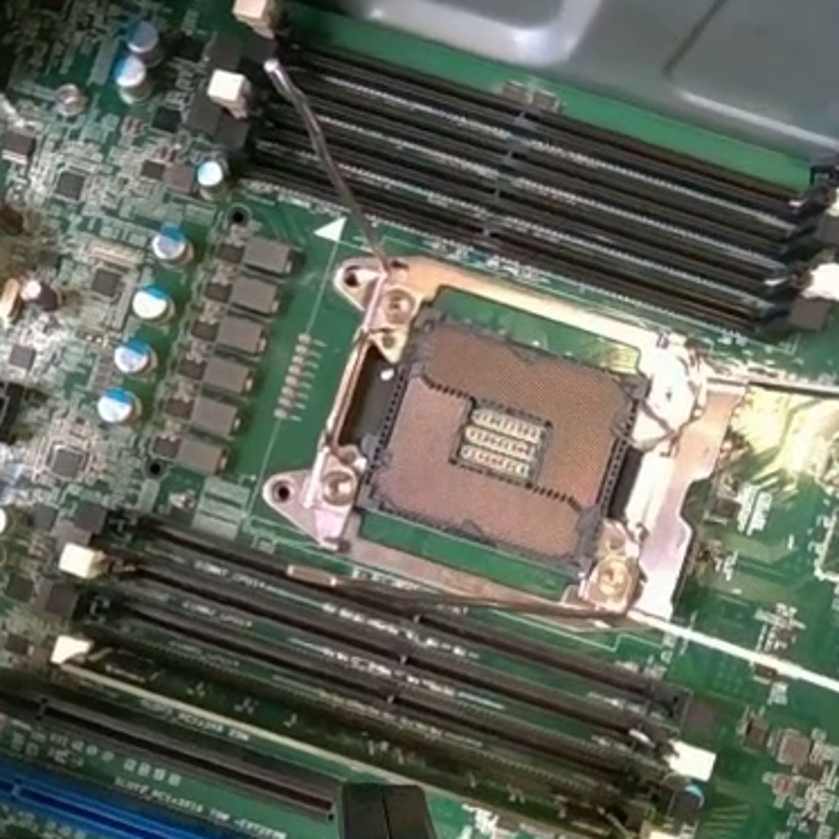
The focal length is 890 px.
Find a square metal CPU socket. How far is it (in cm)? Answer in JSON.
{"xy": [504, 439], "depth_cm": 21.9}
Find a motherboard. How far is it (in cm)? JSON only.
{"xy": [594, 511], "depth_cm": 21.6}
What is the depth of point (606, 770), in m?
0.212
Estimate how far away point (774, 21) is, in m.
0.177
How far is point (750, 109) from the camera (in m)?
0.210
